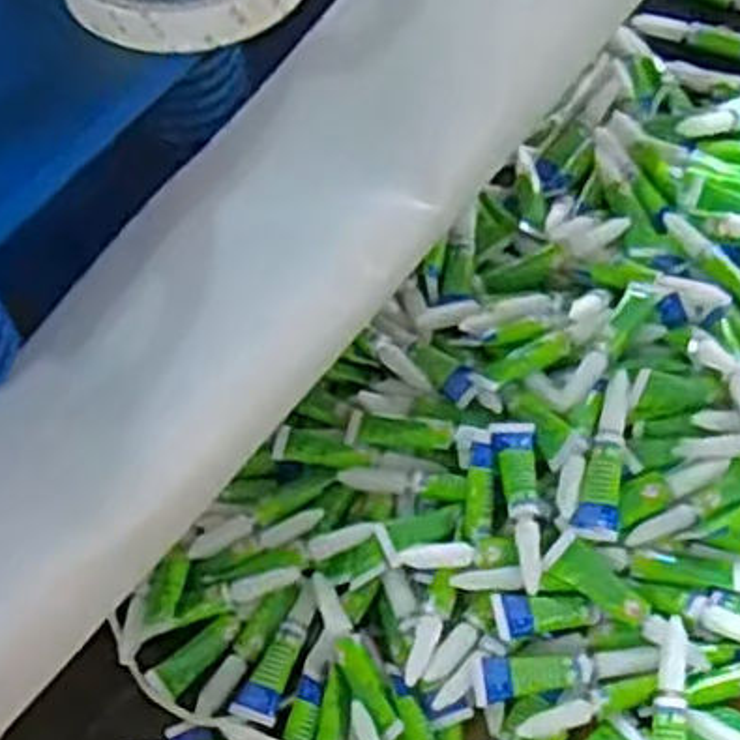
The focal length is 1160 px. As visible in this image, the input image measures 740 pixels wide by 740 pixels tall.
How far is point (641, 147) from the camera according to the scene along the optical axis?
651mm

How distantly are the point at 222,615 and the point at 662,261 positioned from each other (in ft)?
0.93

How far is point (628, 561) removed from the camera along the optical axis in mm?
504

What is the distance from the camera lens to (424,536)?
52.0 cm

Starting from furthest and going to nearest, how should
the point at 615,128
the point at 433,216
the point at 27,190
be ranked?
the point at 615,128, the point at 433,216, the point at 27,190

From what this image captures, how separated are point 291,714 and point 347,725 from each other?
0.03m

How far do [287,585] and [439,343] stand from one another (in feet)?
0.47

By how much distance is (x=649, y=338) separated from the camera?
565 millimetres

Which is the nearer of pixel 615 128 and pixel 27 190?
pixel 27 190

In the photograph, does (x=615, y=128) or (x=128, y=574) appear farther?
(x=615, y=128)

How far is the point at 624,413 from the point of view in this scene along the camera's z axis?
20.93 inches

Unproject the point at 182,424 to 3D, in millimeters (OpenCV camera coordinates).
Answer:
(-66, 20, 408)

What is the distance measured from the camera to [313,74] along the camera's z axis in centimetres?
45.6

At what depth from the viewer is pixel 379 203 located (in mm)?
453

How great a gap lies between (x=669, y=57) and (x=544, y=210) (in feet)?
0.53

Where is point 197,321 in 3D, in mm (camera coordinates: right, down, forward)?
(-62, -16, 421)

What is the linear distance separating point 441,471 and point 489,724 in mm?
118

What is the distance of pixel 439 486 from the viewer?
1.741ft

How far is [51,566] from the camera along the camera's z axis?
0.37m

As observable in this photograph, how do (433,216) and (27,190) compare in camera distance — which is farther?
(433,216)

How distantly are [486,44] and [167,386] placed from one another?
0.620 feet

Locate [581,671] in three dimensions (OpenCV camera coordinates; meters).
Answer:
(0.089, 0.126, 0.476)

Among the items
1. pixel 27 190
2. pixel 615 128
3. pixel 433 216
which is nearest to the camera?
pixel 27 190
